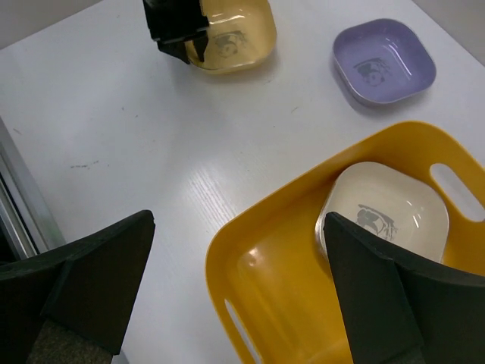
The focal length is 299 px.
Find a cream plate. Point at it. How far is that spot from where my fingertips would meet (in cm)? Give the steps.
Where the fingertips would meet: at (237, 218), depth ≈ 14.9 cm
Cream plate: at (387, 213), depth ≈ 37.2 cm
Forward = object depth - fingertip depth = 37.2 - 14.9 = 22.3 cm
Right of the fingertips ≈ 17.9 cm
Down from the fingertips ≈ 2.3 cm
Total distance = √(forward² + right² + down²) = √(22.3² + 17.9² + 2.3²) = 28.7 cm
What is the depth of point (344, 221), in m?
0.124
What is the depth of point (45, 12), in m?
0.487
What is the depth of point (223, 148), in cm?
43.8
